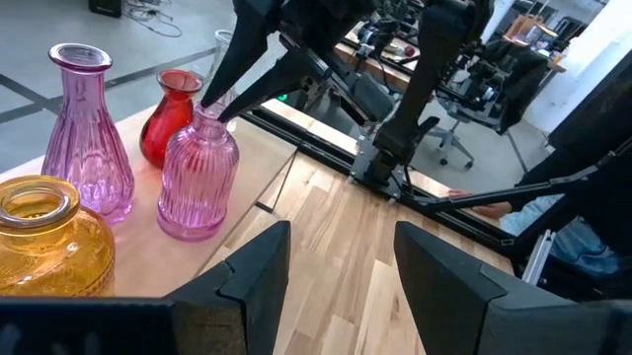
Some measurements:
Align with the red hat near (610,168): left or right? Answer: I don't see a red hat.
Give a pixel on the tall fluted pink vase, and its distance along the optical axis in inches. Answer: (88,128), 9.3 inches
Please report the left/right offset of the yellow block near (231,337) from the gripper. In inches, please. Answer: The camera can't see the yellow block from here.
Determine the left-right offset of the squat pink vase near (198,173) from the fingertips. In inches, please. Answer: Looks like 4.2 inches left.
